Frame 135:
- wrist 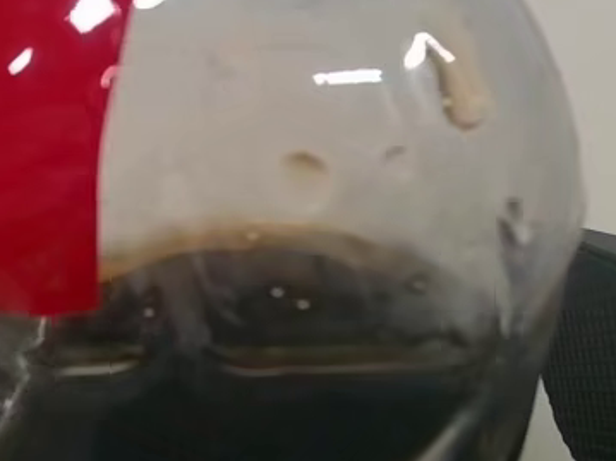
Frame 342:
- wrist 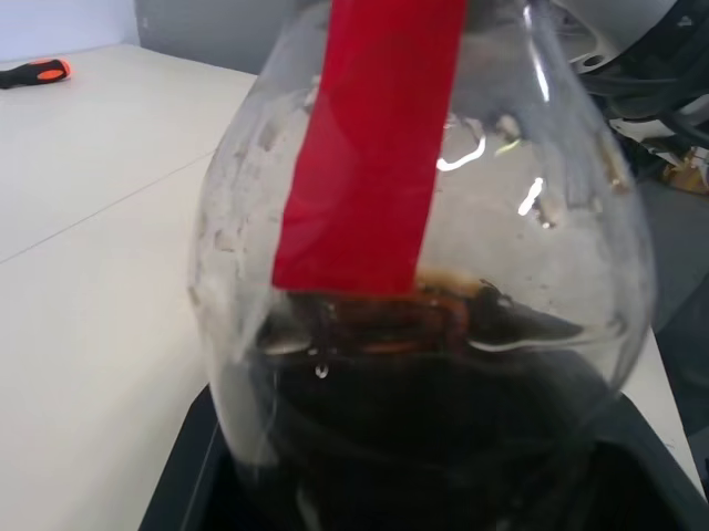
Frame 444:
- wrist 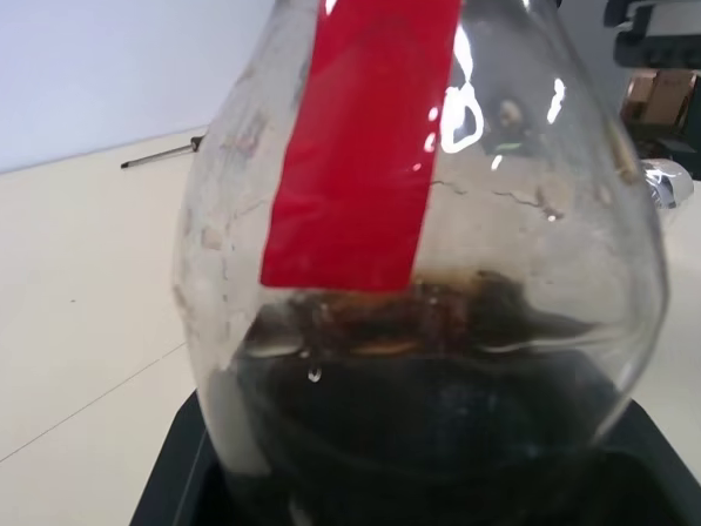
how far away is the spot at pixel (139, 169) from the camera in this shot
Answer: 54.3 centimeters.
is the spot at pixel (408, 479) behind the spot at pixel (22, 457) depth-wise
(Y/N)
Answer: N.
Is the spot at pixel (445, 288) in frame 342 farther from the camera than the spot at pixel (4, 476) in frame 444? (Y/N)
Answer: N.
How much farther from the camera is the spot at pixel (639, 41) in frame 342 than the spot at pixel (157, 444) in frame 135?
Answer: 14.0 centimeters.
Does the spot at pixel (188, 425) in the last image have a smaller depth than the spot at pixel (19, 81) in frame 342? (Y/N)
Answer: Y.
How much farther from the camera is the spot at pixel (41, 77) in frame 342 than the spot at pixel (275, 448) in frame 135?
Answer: 48.6 centimeters.
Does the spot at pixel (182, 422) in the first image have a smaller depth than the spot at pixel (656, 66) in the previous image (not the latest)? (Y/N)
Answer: Y.
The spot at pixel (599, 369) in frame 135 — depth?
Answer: 8.1 centimeters.
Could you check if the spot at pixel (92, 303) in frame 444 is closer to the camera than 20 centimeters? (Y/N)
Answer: N.
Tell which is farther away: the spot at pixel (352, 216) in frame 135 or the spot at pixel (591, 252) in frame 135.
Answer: The spot at pixel (352, 216) in frame 135.
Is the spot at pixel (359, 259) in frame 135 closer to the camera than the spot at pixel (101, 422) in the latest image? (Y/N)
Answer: Y.
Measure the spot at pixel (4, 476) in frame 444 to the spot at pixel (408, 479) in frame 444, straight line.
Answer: 20.7 centimeters.
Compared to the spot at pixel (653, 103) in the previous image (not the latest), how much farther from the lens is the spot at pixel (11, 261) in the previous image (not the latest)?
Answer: 4.2 centimeters.
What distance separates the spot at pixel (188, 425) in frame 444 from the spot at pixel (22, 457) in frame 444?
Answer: 18.8 centimeters.
